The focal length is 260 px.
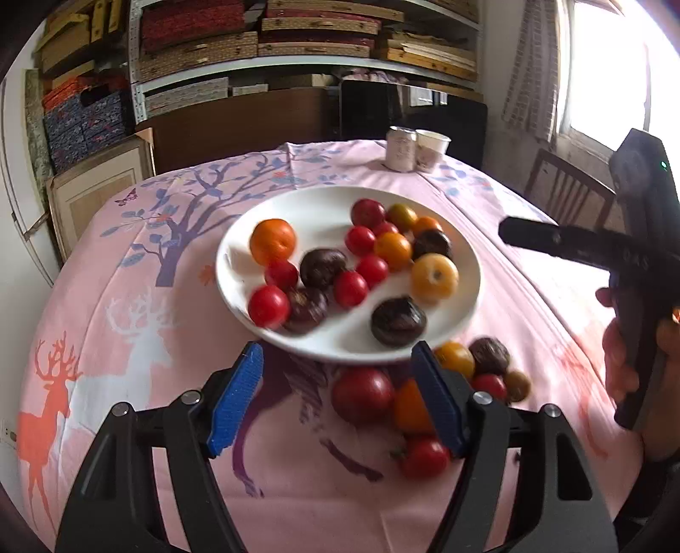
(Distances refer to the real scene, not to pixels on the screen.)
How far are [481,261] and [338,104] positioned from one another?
43.48 inches

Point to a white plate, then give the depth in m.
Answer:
(314, 208), 0.324 m

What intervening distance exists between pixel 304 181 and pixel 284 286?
0.29 metres

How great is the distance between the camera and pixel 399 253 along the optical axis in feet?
0.78

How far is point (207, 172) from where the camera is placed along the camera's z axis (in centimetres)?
47.4

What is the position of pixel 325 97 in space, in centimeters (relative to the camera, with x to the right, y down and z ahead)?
(-4.9, -84.3, 99.6)

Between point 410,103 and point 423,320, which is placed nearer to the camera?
point 423,320

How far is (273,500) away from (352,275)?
0.578 ft

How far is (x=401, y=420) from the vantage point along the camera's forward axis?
13.2 centimetres

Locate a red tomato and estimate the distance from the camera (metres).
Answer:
[268, 305], 0.169 metres

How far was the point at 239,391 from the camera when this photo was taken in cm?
8.7

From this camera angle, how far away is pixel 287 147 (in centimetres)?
57.3

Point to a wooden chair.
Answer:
(565, 195)

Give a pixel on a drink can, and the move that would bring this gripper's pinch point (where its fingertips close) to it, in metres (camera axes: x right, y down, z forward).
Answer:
(400, 149), offset (0.129, -0.296, 0.335)

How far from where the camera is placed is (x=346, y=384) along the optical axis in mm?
146

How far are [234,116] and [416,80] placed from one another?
3.305ft

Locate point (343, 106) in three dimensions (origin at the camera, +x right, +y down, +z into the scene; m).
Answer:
(0.033, -0.770, 0.980)

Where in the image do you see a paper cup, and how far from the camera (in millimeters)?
[431,149], 467 millimeters

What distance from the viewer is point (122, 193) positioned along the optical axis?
439mm

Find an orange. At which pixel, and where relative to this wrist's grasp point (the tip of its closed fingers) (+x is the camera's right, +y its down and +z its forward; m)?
(271, 240), offset (-0.059, -0.071, 0.104)

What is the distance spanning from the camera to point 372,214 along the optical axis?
0.920ft

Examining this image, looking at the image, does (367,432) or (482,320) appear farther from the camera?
(482,320)
